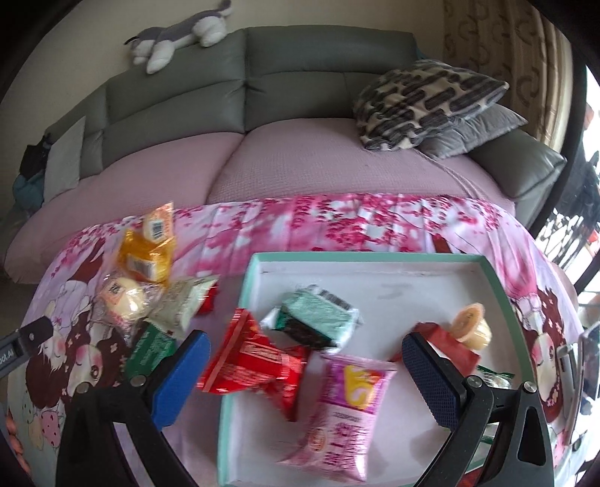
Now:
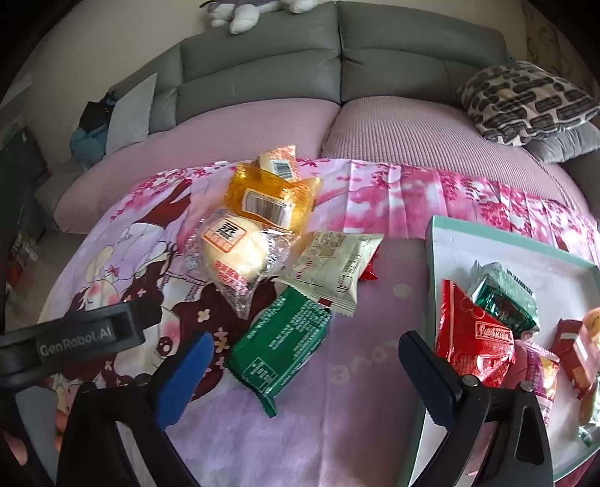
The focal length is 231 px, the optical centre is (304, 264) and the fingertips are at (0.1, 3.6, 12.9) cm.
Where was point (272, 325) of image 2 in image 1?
[142, 350]
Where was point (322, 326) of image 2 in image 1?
[165, 348]
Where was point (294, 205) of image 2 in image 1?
[157, 263]
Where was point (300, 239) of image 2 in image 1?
[163, 288]
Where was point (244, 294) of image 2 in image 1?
[129, 331]
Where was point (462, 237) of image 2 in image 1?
[293, 264]
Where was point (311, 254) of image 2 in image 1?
[166, 299]
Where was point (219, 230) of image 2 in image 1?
[110, 289]
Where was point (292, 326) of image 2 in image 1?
[151, 349]
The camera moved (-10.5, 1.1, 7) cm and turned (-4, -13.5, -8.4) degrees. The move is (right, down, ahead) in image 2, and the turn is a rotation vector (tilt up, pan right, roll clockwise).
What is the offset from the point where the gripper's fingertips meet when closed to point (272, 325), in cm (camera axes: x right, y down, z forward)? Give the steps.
Match in image 1: (142, 350)
Lens distortion: too large to triangulate
Depth by eye ≈ 14.8 cm
Right of the camera = (x - centre x) · depth / focal length = (272 - 304) · 14.8 / 231 = -2.1 cm
Down from the camera = (y - centre y) · depth / focal length = (325 - 264) · 14.8 / 231 = 3.9 cm
From the fingertips = (right, down, depth) - fingertips = (-2.1, 3.9, 14.8) - (0.1, 3.6, 12.9) = (-2.2, 0.3, 1.9) cm
Between the fingers? no
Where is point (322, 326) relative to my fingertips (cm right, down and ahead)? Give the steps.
Match in image 1: (165, 348)
Lens distortion: too large to triangulate
Depth by eye ≈ 14.0 cm
Right of the camera = (x - centre x) · depth / focal length = (322 - 304) · 14.0 / 231 = 1.1 cm
Down from the camera = (y - centre y) · depth / focal length = (326 - 264) · 14.0 / 231 = 3.8 cm
From the fingertips = (right, down, depth) - fingertips = (1.1, 3.8, 14.0) - (0.1, 3.6, 12.9) = (1.0, 0.2, 1.1) cm
Between the fingers? maybe
